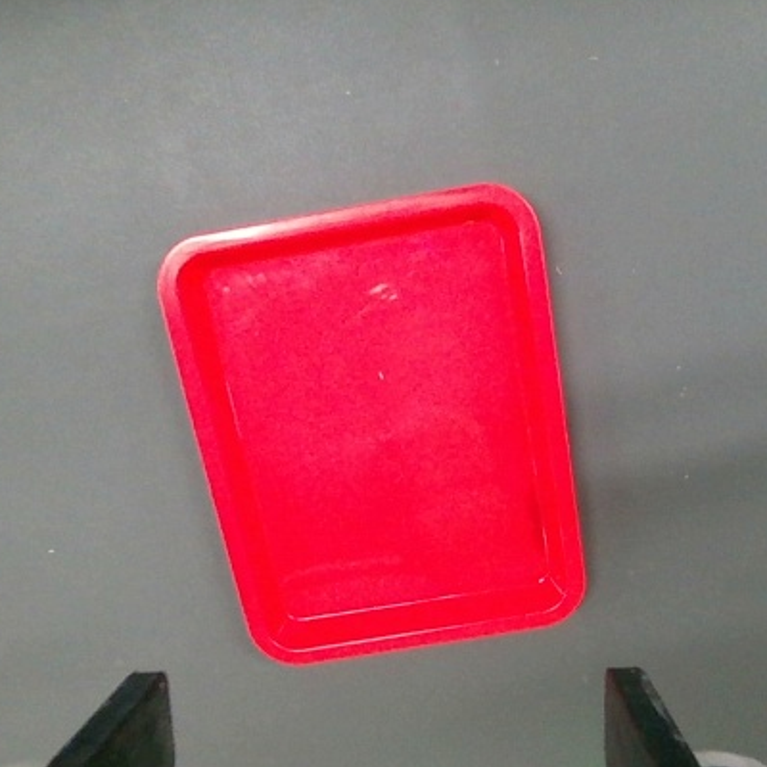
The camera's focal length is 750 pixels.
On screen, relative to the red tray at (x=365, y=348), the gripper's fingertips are lower.
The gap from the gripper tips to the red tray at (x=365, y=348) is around 40.5 cm.
